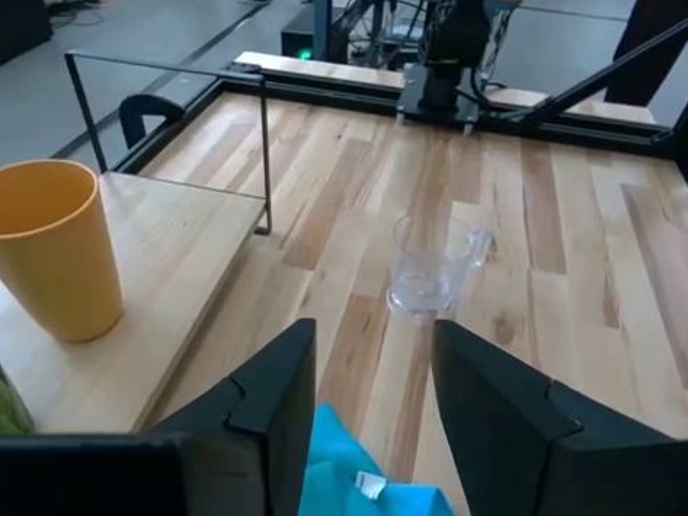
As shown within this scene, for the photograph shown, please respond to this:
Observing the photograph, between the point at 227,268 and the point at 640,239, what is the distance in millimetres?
498

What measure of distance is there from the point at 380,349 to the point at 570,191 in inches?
15.51

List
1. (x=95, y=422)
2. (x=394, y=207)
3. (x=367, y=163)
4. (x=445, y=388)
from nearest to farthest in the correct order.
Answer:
(x=445, y=388)
(x=95, y=422)
(x=394, y=207)
(x=367, y=163)

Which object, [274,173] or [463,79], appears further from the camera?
[463,79]

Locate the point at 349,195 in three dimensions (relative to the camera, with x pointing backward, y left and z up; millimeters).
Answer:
(-615, -7, 81)

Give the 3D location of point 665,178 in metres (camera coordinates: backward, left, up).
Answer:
(-0.690, -0.471, 0.117)

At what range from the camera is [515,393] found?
0.232ft

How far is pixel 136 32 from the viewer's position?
11.282 feet

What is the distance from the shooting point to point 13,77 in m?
2.88

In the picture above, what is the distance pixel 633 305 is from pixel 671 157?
0.37 metres

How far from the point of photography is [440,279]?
478 mm

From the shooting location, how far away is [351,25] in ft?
7.46

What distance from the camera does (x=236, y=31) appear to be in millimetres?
3544

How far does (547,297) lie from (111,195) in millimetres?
483

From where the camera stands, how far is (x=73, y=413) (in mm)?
328

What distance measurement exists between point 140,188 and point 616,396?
20.51 inches

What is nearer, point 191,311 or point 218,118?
point 191,311

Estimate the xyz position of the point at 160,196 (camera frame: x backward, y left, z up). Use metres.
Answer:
(-0.515, 0.201, 0.067)

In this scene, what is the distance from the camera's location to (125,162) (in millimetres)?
613

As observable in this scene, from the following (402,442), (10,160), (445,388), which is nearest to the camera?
(445,388)

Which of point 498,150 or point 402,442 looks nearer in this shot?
point 402,442

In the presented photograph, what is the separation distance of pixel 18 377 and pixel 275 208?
32.6 cm

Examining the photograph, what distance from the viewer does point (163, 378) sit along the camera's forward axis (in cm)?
35.6
